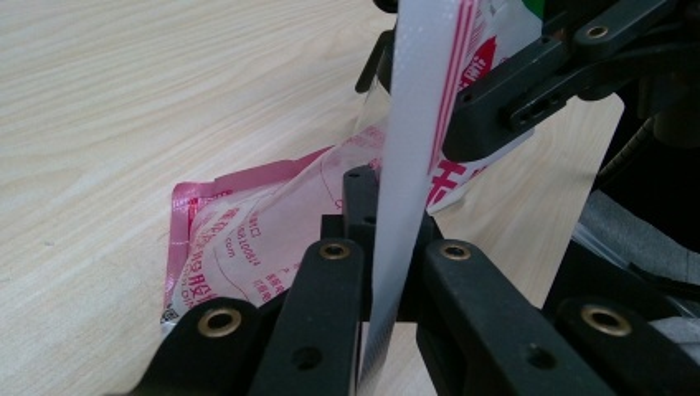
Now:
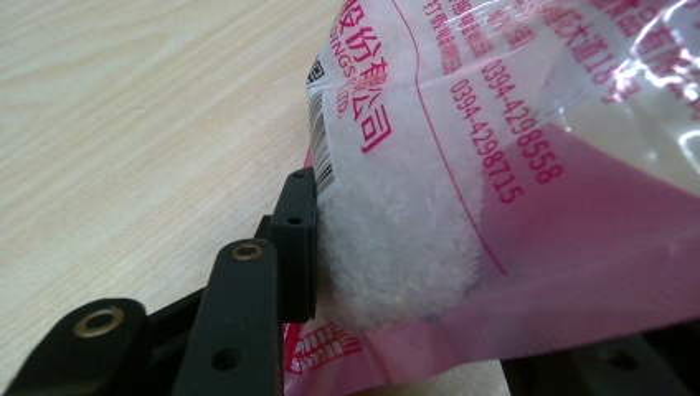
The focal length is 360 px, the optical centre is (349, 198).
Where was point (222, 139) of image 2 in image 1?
[123, 279]
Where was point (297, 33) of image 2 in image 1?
[202, 179]
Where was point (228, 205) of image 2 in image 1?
[121, 342]
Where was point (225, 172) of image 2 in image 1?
[122, 311]
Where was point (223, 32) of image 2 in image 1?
[137, 172]
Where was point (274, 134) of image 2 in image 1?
[170, 276]
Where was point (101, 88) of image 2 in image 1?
[10, 221]
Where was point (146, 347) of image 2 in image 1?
on the gripper
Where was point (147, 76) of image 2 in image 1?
[60, 212]
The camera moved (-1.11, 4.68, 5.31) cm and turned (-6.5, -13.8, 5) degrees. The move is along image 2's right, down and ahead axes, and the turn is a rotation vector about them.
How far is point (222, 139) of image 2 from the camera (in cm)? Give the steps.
Same point in image 1: (123, 279)
Lens distortion: small
Without the rotation = (123, 279) rotated by (6.5, 13.8, -5) degrees = (238, 244)
Shift in y = 244 - 139 = 105 px
Pixels from centre = 244 - 198 = 46 px
Depth = (focal length × move down - pixels from centre × move ahead) / shift = (360 × 4.68 - 46 × 5.31) / 105 = (1684.8 - 244.26) / 105 = 1440.54 / 105 = 13.7 cm
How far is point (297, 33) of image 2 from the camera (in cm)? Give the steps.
Same point in image 1: (202, 179)
Lens distortion: small
Without the rotation = (202, 179) rotated by (6.5, 13.8, -5) degrees = (292, 149)
Shift in y = 149 - 33 = 116 px
Pixels from centre = 149 - 198 = -49 px
Depth = (focal length × move down - pixels from centre × move ahead) / shift = (360 × 4.68 - (-49) × 5.31) / 116 = (1684.8 - (-260.19)) / 116 = 1944.99 / 116 = 16.8 cm
